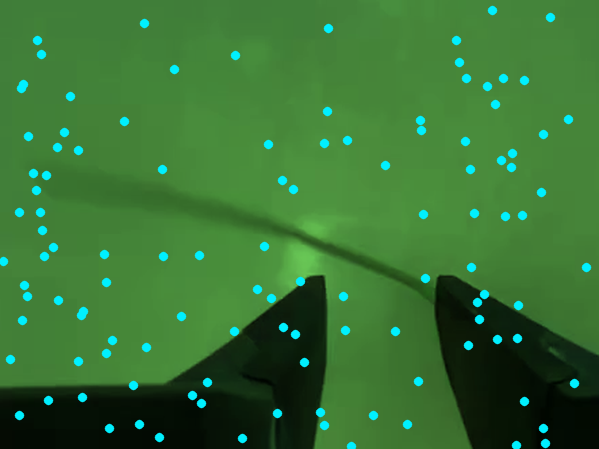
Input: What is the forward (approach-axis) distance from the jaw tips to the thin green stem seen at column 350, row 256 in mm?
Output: Looks like 73mm.
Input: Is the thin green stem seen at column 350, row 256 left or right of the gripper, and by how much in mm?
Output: From here, 6mm left.
